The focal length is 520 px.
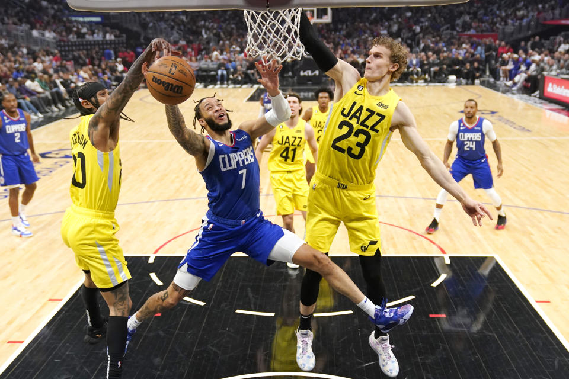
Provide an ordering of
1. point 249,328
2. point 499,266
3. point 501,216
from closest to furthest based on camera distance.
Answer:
1. point 249,328
2. point 499,266
3. point 501,216

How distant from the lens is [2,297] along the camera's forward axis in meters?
5.31

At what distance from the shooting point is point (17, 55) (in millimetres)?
20234

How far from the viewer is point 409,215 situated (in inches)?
297

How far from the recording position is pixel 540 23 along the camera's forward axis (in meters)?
29.0

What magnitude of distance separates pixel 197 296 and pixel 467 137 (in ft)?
13.3

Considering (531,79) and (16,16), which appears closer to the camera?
(531,79)

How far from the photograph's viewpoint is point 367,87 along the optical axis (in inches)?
152

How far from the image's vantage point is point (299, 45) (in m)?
4.53

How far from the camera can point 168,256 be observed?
241 inches

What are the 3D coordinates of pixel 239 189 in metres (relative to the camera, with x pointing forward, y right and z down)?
(3.90, -0.34, 0.00)

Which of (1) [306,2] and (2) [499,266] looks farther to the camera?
(2) [499,266]

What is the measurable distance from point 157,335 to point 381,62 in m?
2.97

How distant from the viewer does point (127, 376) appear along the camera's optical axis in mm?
4000

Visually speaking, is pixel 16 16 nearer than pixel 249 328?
No

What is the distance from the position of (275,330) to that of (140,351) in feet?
3.81

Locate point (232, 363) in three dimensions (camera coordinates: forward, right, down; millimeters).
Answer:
(4148, -421, 1397)

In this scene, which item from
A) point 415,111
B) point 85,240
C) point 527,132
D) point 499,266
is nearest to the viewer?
point 85,240

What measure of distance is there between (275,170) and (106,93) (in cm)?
251

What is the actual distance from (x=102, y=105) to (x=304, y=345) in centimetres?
239

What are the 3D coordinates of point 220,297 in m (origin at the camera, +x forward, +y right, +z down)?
(5.18, -0.64, 1.08)

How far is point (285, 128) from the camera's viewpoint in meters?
6.21

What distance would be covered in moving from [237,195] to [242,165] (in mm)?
231
